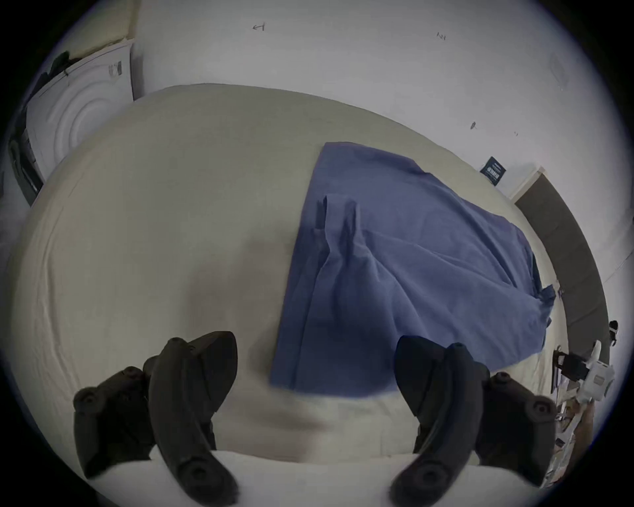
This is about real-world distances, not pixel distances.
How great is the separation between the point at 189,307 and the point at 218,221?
8.3cm

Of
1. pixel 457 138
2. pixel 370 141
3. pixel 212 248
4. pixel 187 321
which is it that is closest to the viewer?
pixel 187 321

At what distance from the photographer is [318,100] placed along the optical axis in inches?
19.78

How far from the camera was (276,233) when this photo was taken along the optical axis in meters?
0.17

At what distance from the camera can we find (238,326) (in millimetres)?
121

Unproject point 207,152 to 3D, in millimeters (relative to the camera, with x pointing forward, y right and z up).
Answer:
(210, -155, 144)

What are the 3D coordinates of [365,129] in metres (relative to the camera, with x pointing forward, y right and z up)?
(0.394, 0.120, 0.314)

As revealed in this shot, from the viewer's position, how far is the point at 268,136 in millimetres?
260

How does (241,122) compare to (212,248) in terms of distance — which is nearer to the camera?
(212,248)

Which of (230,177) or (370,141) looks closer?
(230,177)

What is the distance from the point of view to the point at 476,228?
9.90 inches

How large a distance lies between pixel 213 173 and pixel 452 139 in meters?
0.96

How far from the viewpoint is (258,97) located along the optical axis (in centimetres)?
40.3

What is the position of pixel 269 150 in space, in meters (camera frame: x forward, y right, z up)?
(0.237, -0.068, 0.150)

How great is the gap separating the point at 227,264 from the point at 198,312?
4.5 cm

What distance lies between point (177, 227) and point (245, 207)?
0.07 m

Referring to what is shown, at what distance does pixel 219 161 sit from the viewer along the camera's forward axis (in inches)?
8.01

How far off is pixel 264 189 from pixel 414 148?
459mm

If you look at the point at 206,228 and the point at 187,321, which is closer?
the point at 187,321

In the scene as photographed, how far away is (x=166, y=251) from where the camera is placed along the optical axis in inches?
5.17

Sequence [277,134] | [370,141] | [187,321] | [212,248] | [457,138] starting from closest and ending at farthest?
[187,321] → [212,248] → [277,134] → [370,141] → [457,138]

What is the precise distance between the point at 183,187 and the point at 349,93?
2.349 feet

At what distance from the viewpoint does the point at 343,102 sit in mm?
570
